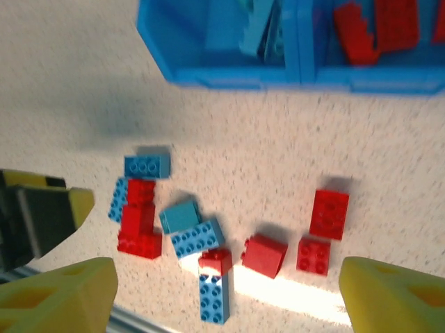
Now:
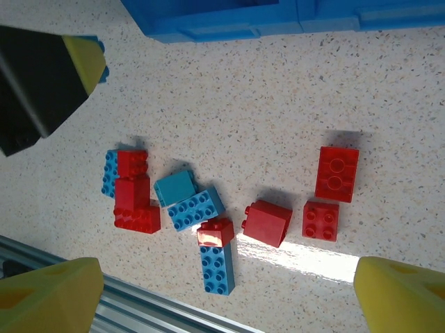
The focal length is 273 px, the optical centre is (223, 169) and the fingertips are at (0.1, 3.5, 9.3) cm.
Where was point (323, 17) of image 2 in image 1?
[322, 82]
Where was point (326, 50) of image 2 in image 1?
[323, 106]
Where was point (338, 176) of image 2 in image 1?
[330, 216]
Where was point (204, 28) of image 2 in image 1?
[219, 80]
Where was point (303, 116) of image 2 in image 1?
[301, 161]
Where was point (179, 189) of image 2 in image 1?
[183, 219]
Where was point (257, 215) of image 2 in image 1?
[255, 247]
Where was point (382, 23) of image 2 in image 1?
[370, 91]
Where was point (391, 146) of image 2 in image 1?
[377, 192]
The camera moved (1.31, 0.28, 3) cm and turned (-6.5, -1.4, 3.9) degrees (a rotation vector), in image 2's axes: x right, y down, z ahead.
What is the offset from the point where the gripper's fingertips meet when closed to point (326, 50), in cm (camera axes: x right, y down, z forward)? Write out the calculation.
Same point in image 1: (323, 106)
Lens distortion: small, but there's too little parallax to triangulate reliably
Depth ≈ 25.3 cm
Right of the camera ≈ 9.6 cm
Down from the camera ≈ -11.2 cm
From the fingertips = (right, down, depth) - fingertips = (9.6, -11.2, 25.3) - (0.1, 3.5, 9.3) = (9.5, -14.7, 16.0) cm
Would closing now pinch that exact spot? no
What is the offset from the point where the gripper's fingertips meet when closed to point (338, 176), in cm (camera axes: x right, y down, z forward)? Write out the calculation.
Same point in image 1: (330, 216)
Lens distortion: small
With the camera's turn undone = (330, 216) rotated by (6.5, 1.4, -3.9) degrees = (338, 177)
Shift in y = 177 - 176 = 1 px, too small to triangulate
Depth ≈ 24.2 cm
Right of the camera = (x - centre x) × depth / focal length = (338 - 223) × 24.2 / 273 = 10.2 cm
Down from the camera = (y - centre y) × depth / focal length = (176 - 169) × 24.2 / 273 = 0.6 cm
From the fingertips = (right, down, depth) - fingertips = (10.2, 0.6, 24.2) - (0.1, 3.5, 9.3) = (10.1, -2.9, 14.9) cm
Would closing now pinch that exact spot? no
